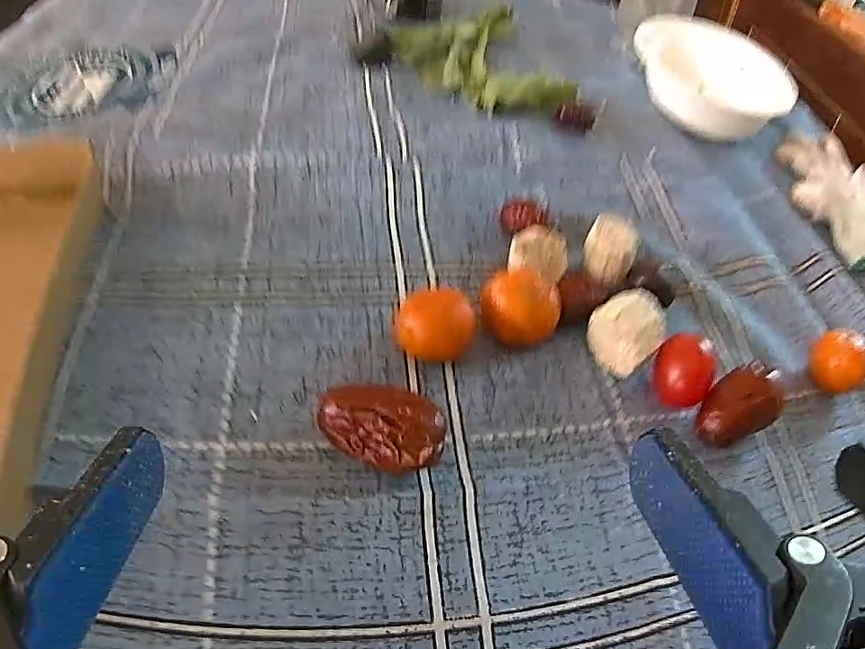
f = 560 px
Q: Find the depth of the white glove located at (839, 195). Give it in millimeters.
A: 318
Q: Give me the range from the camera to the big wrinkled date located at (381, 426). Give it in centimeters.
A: 17.5
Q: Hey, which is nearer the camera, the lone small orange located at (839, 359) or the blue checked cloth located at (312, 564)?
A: blue checked cloth
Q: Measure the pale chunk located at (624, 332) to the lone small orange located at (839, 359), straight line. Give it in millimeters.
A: 131
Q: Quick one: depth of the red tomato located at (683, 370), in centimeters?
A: 20.0
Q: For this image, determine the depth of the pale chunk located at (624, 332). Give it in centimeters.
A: 21.0
